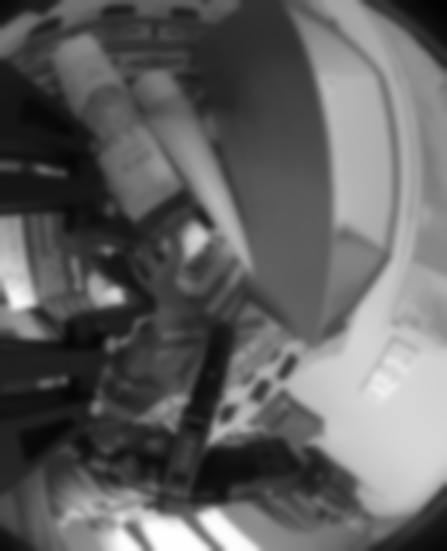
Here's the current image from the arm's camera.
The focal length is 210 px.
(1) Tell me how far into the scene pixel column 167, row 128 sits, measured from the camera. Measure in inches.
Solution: Approx. 4.1 inches
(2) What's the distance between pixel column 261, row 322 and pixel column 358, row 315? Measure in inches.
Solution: Approx. 11.4 inches
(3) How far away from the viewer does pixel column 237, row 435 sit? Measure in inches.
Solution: Approx. 33.7 inches
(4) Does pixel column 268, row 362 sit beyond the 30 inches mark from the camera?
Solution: No
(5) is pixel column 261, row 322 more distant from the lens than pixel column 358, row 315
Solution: No
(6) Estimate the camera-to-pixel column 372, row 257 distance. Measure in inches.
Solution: Approx. 9.7 inches
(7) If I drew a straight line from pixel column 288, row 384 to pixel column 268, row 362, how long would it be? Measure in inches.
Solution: Approx. 23.1 inches
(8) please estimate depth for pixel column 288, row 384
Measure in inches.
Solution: Approx. 30.3 inches
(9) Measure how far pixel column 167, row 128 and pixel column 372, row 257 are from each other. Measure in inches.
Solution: Approx. 12.5 inches
